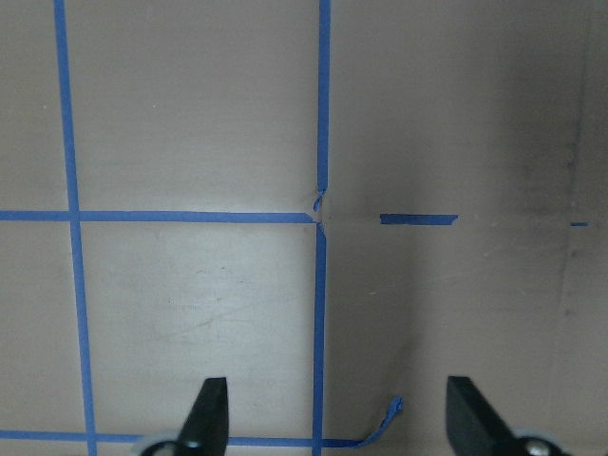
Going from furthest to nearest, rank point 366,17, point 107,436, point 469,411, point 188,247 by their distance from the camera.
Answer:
point 107,436, point 188,247, point 366,17, point 469,411

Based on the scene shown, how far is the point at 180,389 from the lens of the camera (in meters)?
0.458

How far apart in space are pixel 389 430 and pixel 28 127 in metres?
0.469

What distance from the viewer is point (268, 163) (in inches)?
16.41

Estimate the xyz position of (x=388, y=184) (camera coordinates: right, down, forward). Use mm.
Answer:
(76, -41, 418)

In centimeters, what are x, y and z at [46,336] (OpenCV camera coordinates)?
(-27.0, 11.3, 45.1)

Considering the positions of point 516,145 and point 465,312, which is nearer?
point 516,145

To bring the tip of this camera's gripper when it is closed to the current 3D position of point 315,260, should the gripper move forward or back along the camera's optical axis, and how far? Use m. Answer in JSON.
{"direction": "forward", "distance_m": 0.271}

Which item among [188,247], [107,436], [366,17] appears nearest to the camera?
[366,17]

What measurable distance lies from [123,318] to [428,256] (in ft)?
1.023

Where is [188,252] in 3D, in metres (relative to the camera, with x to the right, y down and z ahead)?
(-0.118, 0.024, 0.433)

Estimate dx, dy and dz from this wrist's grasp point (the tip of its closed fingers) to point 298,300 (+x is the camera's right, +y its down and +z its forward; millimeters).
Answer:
(-21, 15, 278)

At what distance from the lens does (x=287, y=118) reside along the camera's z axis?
409 millimetres

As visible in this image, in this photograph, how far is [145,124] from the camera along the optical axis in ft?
1.356

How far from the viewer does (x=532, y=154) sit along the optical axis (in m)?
0.410

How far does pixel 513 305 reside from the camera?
0.435 metres

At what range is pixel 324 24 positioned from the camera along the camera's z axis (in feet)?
1.295

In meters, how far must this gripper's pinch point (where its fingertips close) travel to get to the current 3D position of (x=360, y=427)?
0.339

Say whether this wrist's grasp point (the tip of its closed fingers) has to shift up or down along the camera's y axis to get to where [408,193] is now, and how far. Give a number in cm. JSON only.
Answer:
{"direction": "up", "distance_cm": 9.1}

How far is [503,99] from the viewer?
403 millimetres

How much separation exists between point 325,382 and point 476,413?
34.8 cm

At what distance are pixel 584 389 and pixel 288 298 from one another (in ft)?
1.044

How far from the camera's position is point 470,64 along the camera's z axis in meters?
0.398

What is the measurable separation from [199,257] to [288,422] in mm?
197

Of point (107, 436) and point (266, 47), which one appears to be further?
point (107, 436)
